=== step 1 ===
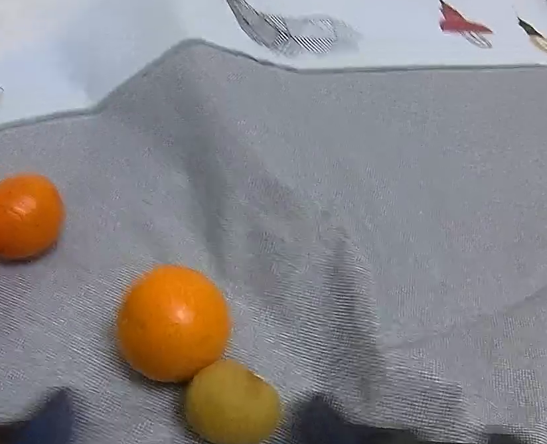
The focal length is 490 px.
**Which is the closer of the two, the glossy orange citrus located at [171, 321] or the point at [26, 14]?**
the glossy orange citrus located at [171, 321]

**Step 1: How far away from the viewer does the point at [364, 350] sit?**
16.8 cm

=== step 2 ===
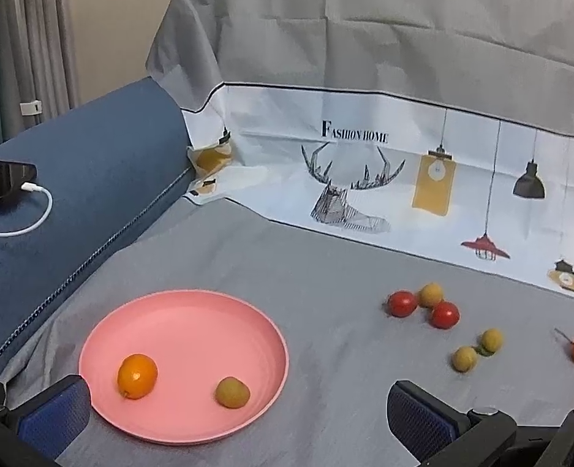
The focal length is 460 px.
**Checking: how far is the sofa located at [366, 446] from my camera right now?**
36.4 cm

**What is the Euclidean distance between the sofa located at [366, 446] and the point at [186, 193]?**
52.7 cm

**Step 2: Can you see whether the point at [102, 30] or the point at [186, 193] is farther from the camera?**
the point at [102, 30]

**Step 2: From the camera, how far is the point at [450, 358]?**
46.4 cm

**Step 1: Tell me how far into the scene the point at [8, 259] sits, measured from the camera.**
18.5 cm

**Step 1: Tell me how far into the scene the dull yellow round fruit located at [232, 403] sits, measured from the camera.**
13.8 cm

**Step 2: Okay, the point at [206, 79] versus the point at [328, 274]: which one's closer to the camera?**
the point at [328, 274]

